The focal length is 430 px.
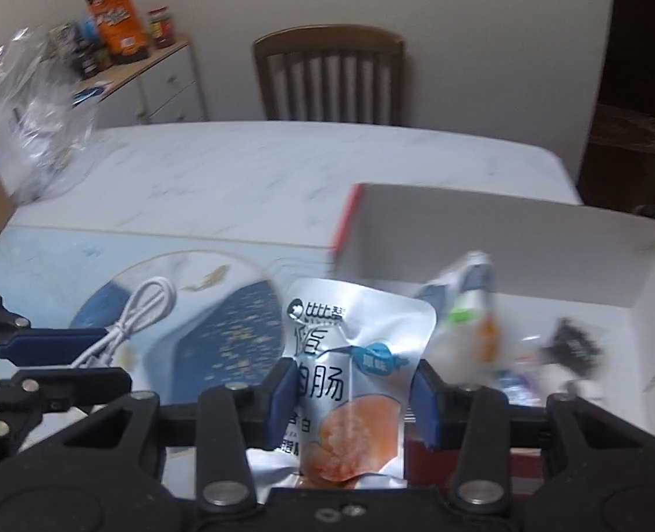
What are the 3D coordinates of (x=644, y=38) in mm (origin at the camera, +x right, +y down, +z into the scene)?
(2029, -1498, 1961)

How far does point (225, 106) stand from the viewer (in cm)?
140.9

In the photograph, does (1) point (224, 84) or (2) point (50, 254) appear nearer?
(2) point (50, 254)

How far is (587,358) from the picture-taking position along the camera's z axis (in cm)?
29.9

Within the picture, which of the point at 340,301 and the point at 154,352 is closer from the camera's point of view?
the point at 340,301

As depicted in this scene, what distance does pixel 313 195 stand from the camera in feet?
1.76

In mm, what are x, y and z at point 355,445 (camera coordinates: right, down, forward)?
(9, 61, 139)

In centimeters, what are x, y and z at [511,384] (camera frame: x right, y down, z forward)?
(12.4, 8.1, 26.9)

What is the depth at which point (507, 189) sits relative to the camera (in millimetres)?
516

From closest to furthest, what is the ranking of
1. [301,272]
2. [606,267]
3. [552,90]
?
[606,267], [301,272], [552,90]

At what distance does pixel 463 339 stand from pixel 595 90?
1.23 m

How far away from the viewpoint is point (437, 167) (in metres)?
0.56

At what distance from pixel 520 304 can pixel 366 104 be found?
3.388 feet

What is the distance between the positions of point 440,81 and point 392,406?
1238mm

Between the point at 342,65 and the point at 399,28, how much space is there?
0.689 feet

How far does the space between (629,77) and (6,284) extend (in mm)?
3235

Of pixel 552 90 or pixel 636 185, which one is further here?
pixel 636 185

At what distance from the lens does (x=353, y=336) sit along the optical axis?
15.2 centimetres

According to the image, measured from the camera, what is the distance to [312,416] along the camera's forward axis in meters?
0.14

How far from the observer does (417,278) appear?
16.01 inches

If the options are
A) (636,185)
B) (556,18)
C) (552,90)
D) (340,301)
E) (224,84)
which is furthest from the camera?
(636,185)

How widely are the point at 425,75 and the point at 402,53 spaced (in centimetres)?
12.8

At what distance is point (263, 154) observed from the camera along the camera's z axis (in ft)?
2.06
